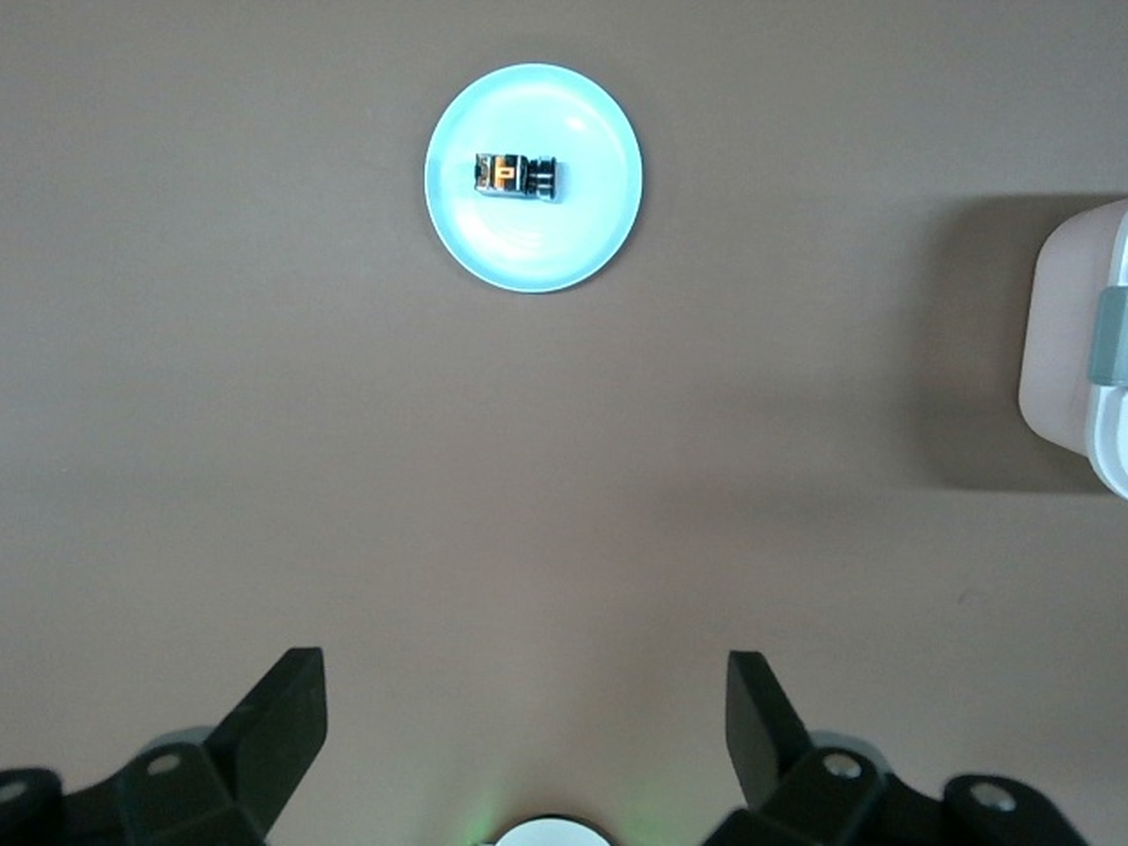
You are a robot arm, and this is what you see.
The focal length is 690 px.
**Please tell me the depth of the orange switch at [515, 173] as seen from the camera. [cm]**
56.0 centimeters

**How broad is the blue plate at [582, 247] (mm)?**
186 millimeters

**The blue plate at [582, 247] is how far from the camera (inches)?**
23.4 inches

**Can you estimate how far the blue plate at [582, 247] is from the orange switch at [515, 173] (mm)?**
83 millimeters

